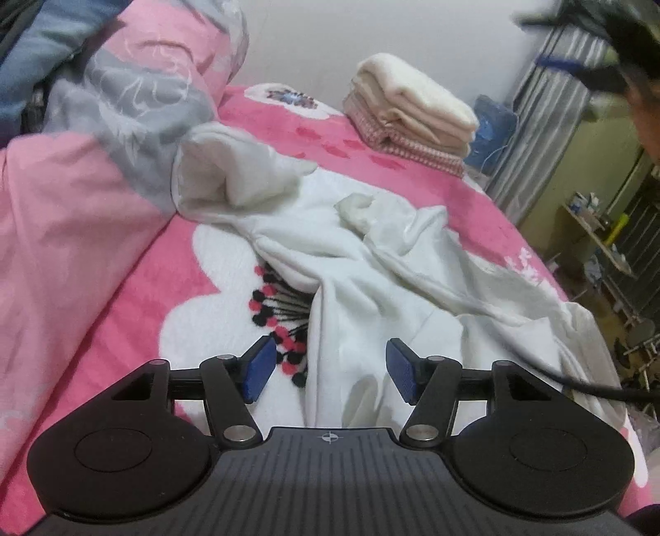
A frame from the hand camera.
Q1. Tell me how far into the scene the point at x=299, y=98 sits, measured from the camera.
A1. approximately 65.2 cm

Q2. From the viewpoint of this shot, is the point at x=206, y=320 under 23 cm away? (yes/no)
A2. yes

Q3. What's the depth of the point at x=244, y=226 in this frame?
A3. approximately 24.5 cm

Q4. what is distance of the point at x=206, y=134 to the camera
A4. approximately 19.4 cm

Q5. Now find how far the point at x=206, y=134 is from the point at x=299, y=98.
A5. approximately 55.5 cm

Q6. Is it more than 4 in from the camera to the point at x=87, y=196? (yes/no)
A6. yes

